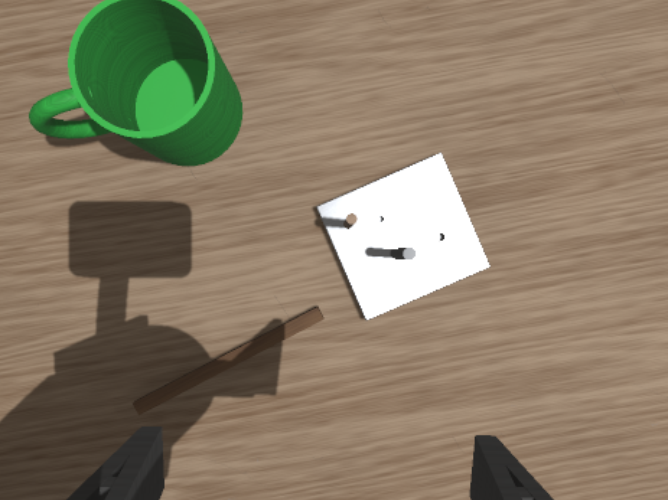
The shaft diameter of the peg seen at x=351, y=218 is 0.5cm.
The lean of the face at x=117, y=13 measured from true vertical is 0°.
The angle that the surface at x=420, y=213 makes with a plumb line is 90°.
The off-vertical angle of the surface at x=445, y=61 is 90°.
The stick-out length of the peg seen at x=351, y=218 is 6.2cm.
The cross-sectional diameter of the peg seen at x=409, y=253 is 0.6cm.
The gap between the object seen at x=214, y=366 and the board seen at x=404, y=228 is 2.3cm.
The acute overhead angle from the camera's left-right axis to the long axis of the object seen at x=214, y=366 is 27°.
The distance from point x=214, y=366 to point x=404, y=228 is 14.0cm.
